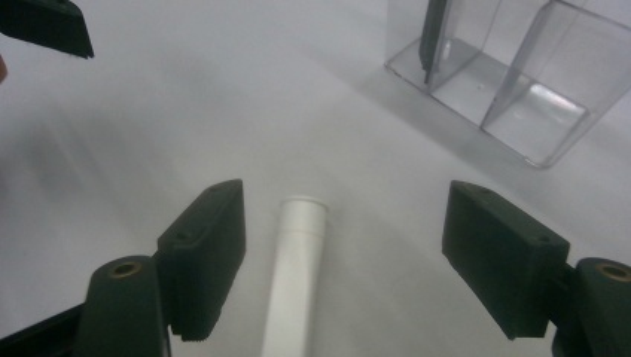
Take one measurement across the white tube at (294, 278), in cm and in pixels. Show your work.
Real span ≈ 2.0 cm
Endpoints: (273, 275), (316, 281)
Span in the image = √((316 − 273)² + (281 − 275)²) = 43 px
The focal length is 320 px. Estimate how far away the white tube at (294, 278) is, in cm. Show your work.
Depth = focal length × real span ÷ span in the image = 320 × 2.0 ÷ 43 = 14.9 cm
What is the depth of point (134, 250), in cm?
18.8
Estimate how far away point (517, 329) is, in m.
0.07
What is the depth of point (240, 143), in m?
0.22
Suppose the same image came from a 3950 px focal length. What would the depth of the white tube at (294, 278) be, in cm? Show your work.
Depth = focal length × real span ÷ span in the image = 3950 × 2.0 ÷ 43 = 183.7 cm
